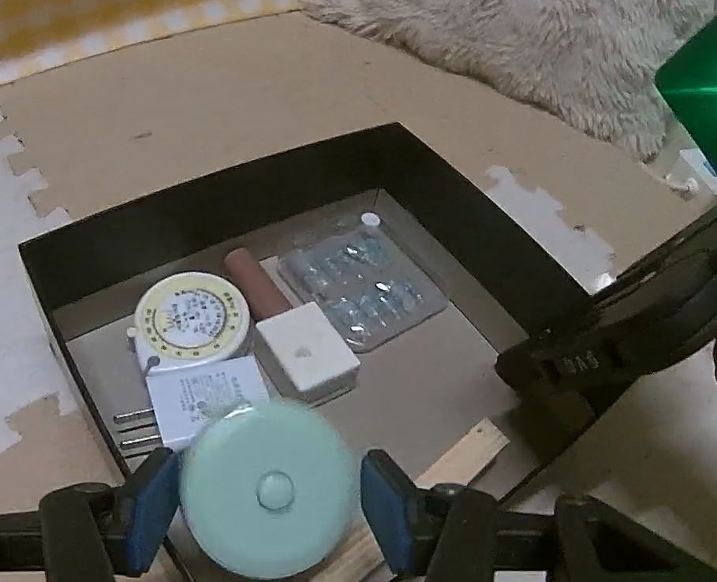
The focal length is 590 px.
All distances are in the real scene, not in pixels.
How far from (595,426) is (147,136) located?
32.0 centimetres

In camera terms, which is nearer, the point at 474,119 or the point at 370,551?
the point at 370,551

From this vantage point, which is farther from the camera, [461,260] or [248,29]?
[248,29]

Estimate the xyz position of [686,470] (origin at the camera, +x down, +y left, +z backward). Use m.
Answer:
(0.092, -0.181, -0.272)

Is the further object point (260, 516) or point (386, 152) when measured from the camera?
point (386, 152)

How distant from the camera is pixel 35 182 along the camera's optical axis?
12.41 inches

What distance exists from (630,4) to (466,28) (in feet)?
0.47

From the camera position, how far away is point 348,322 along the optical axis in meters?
0.28

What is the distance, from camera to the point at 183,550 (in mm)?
196

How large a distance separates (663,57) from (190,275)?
0.43m

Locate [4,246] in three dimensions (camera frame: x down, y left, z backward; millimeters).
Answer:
(-27, 192, -279)

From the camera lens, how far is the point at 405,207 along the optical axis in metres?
0.32

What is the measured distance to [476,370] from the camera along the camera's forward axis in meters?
0.29

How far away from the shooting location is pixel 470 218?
0.28 metres

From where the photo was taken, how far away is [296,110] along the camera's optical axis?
410 millimetres

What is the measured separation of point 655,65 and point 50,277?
47.4 centimetres

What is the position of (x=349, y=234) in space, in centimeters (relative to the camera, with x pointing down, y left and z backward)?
(-3.0, 0.5, -31.7)

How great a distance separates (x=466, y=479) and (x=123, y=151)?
28.3 cm

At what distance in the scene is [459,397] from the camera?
27.4cm

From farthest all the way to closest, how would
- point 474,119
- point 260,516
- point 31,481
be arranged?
point 474,119
point 31,481
point 260,516

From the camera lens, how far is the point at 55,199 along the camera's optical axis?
0.31 metres

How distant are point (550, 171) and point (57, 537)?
420mm

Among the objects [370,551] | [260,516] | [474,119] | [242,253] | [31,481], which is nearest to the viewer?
[260,516]
